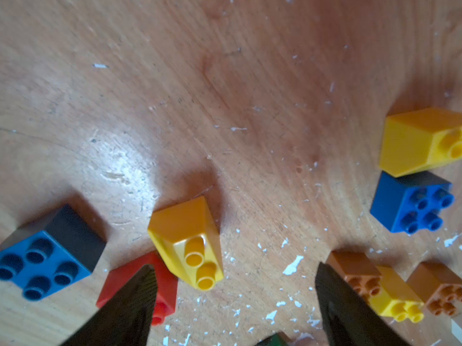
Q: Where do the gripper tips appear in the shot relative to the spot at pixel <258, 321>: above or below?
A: above
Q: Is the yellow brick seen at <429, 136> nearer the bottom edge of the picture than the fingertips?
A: no
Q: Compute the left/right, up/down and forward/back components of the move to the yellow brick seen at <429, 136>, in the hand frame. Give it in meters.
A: right: 0.092, up: 0.051 and forward: 0.029
